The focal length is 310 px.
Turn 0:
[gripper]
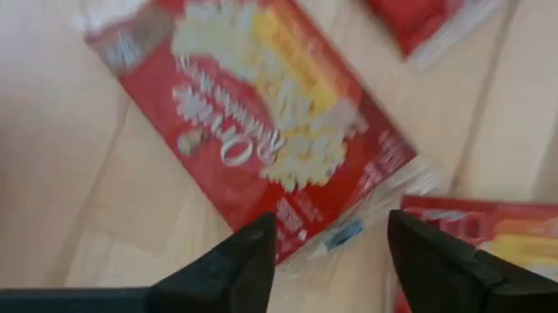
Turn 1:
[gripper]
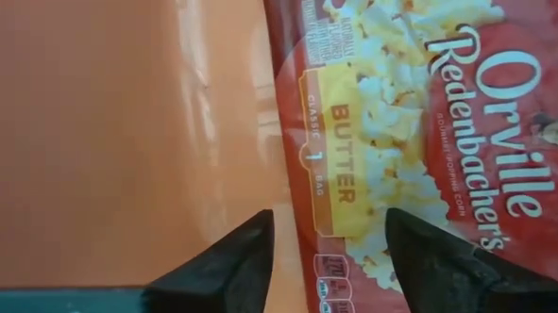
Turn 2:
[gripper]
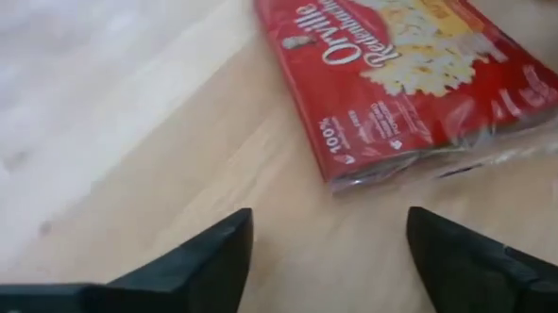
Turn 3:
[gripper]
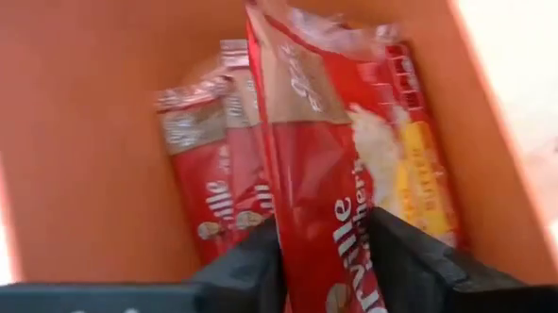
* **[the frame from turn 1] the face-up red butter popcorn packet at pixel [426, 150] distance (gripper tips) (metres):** 0.04
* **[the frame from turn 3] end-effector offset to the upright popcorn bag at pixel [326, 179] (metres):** 0.00 left; 0.02 up; 0.01 back
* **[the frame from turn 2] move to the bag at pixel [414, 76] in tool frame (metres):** 0.04 right; 0.05 up; 0.04 forward
